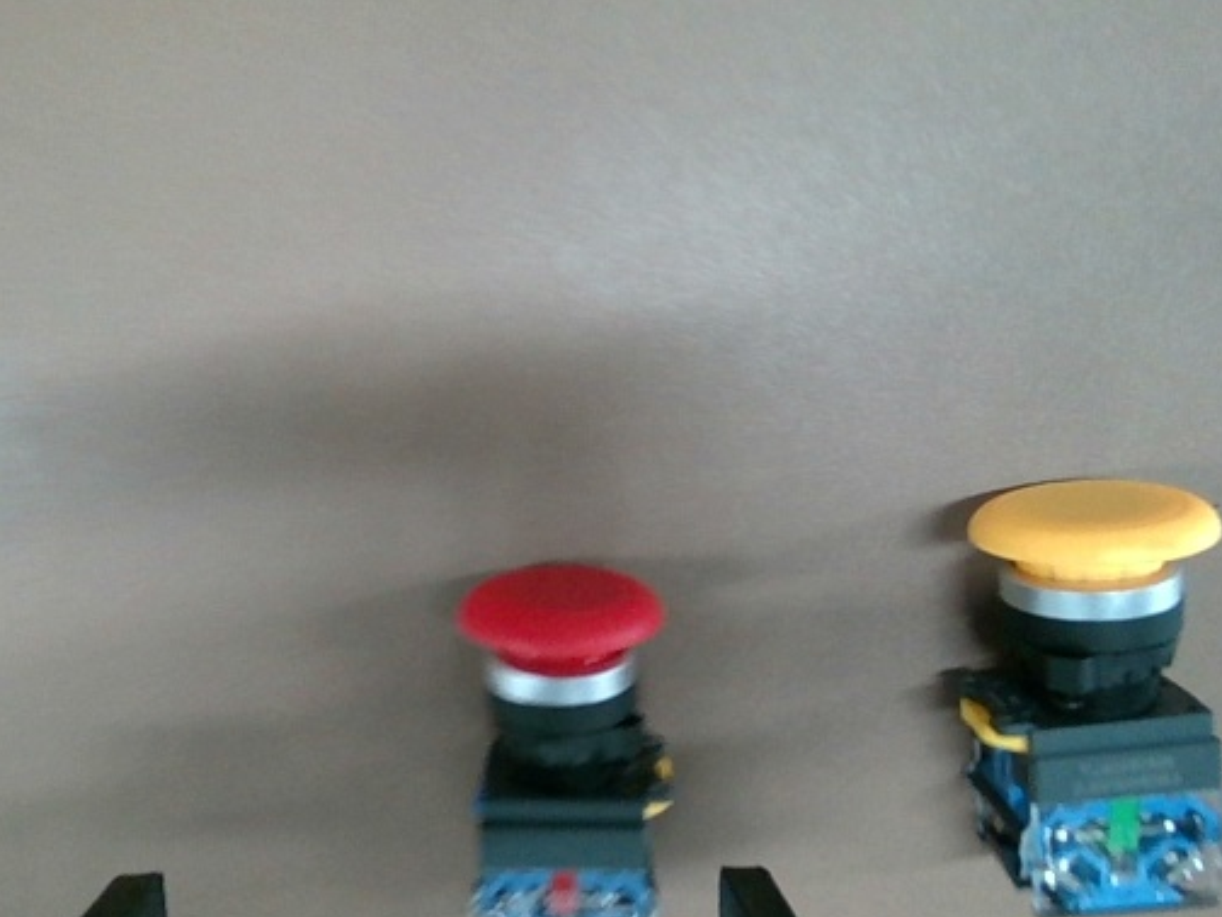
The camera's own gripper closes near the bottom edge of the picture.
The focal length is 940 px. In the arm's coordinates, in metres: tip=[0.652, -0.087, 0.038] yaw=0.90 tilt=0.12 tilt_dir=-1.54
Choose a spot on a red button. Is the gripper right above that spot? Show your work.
Red button: at (563, 760)
Where the gripper would land: (472, 778)
Gap right in the picture ≈ 0.020 m
Gap up in the picture ≈ 0.016 m
Picture right, in the arm's axes = (cos(yaw), sin(yaw)) = (cos(0.90), sin(0.90)) = (0.622, 0.783)
Picture up, in the arm's axes = (-sin(yaw), cos(yaw)) = (-0.783, 0.622)
Move = gap right * picture right + gap up * picture up = 0.020 * (0.622, 0.783) + 0.016 * (-0.783, 0.622) = (0.000, 0.026) m
New position = tip + move = (0.652, -0.087) + (0.000, 0.026) = (0.652, -0.061) m
Length of the move = sqrt(0.000^2 + 0.026^2) = 0.026 m
Lined up (within 0.02 m)? 0.026 >= 0.02, so no
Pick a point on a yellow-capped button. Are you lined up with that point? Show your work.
Yellow-capped button: at (1094, 687)
Where the gripper would land: (472, 778)
Gap right in the picture ≈ 0.114 m
Gap up in the picture ≈ 0.033 m
Picture right, in the arm's axes = (cos(yaw), sin(yaw)) = (cos(0.90), sin(0.90)) = (0.622, 0.783)
Picture up, in the arm's axes = (-sin(yaw), cos(yaw)) = (-0.783, 0.622)
Move = gap right * picture right + gap up * picture up = 0.114 * (0.622, 0.783) + 0.033 * (-0.783, 0.622) = (0.045, 0.110) m
New position = tip + move = (0.652, -0.087) + (0.045, 0.110) = (0.697, 0.023) m
Length of the move = sqrt(0.045^2 + 0.110^2) = 0.119 m
Lined up (within 0.02 m)? 0.119 >= 0.02, so no
